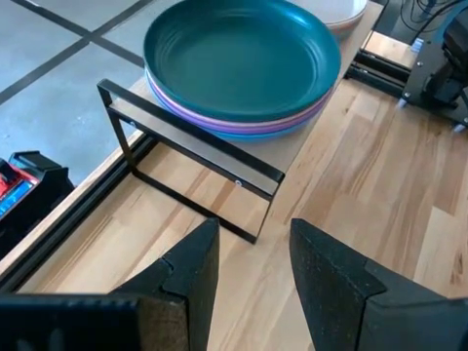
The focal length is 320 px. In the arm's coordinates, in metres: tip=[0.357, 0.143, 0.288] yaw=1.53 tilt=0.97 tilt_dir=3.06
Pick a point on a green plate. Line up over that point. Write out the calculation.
Green plate: at (242, 55)
Going straight down, the gripper lands at: (224, 348)
Gap right in the image ≈ 0.008 m
Gap up in the image ≈ 0.255 m
Image right, in the arm's axes = (cos(yaw), sin(yaw)) = (cos(1.53), sin(1.53)) = (0.041, 0.999)
Image up, in the arm's axes = (-sin(yaw), cos(yaw)) = (-0.999, 0.041)
Move = gap right × image right + gap up × image up = 0.008 × (0.041, 0.999) + 0.255 × (-0.999, 0.041) = (-0.254, 0.018) m
Target = tip + move = (0.357, 0.143) + (-0.254, 0.018) = (0.103, 0.161) m
Distance to move = √((-0.254)² + 0.018²) = 0.255 m
Lined up before moving (within 0.02 m)? 0.255 ≥ 0.02, so no
